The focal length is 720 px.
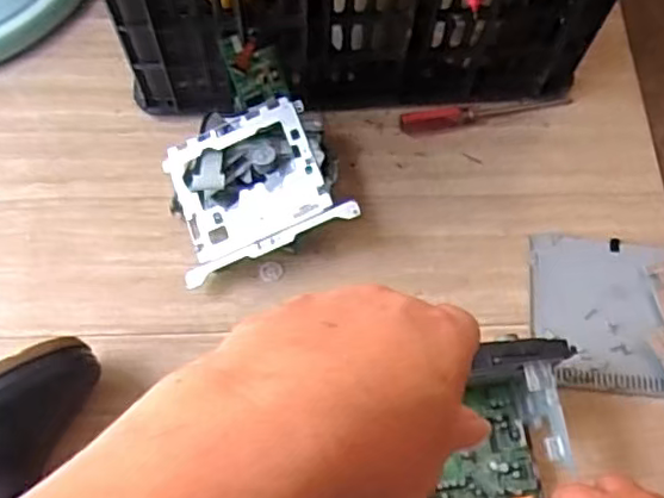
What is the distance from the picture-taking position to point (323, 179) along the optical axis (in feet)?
2.372

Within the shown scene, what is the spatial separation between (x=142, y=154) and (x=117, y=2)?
0.622ft

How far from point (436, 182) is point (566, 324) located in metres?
0.200

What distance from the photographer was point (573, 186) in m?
0.788

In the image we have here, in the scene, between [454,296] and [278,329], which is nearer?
[278,329]

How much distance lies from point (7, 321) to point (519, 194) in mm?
543

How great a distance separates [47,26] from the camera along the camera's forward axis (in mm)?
858

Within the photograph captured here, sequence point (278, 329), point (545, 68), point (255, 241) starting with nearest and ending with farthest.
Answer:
1. point (278, 329)
2. point (255, 241)
3. point (545, 68)

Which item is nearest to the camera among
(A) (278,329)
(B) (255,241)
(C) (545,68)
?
(A) (278,329)

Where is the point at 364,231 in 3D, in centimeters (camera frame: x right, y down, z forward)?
(3.4, -1.8, 75.9)

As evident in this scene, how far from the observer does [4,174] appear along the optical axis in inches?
30.84

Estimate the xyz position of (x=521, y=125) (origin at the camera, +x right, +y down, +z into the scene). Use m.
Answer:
(0.215, -0.140, 0.816)

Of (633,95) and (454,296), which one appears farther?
(633,95)

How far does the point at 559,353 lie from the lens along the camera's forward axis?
57.8 centimetres

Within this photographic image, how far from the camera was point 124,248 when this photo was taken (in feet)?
2.450

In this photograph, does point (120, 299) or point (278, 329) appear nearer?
point (278, 329)

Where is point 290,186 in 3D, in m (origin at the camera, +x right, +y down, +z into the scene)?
(-0.041, -0.062, 0.712)

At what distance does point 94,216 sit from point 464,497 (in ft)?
1.515

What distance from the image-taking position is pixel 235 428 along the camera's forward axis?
0.177 meters

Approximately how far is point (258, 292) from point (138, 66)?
26.3 centimetres

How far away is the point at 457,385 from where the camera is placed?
235 mm

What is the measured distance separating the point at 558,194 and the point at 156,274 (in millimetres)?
434

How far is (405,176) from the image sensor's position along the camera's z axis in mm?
781
